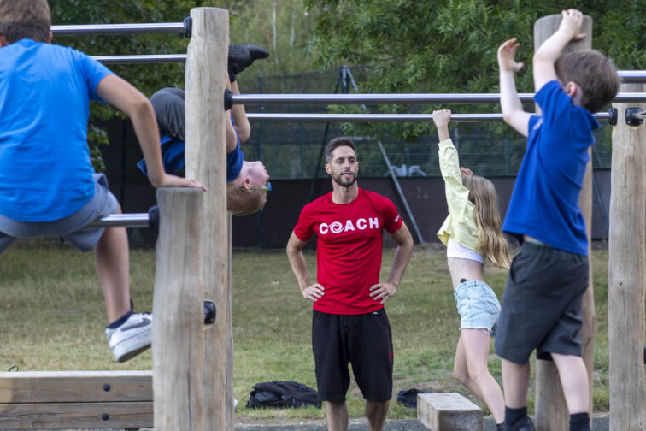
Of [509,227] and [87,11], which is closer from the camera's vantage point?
[509,227]

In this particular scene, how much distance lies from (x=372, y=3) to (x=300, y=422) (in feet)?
30.9

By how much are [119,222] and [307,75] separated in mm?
38189

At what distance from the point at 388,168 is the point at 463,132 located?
12.6m

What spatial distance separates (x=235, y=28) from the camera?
72.0 meters

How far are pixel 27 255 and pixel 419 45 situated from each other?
17.6 metres

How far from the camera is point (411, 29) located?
2188 centimetres

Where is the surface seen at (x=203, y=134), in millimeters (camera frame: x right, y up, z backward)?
(-401, 272, -6401)

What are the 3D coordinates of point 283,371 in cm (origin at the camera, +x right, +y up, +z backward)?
(-35, -139, -1694)

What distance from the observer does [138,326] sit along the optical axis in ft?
18.6

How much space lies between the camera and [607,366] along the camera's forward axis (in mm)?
16967

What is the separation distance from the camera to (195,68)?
6.37 metres

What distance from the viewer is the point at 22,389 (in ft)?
38.5

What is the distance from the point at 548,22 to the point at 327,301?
544 centimetres

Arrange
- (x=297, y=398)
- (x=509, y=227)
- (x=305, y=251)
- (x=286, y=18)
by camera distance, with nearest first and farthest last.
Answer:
(x=509, y=227) → (x=297, y=398) → (x=305, y=251) → (x=286, y=18)

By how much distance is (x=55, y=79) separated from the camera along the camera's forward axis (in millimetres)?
5184

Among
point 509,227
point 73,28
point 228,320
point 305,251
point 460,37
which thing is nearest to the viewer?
point 509,227

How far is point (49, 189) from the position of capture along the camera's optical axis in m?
5.14

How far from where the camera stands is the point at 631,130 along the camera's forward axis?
8601mm

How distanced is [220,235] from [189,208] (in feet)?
5.21

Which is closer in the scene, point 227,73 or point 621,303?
point 227,73

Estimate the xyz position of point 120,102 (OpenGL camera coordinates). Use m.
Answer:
(-0.55, 0.31, -5.16)

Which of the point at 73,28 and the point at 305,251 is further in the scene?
the point at 305,251
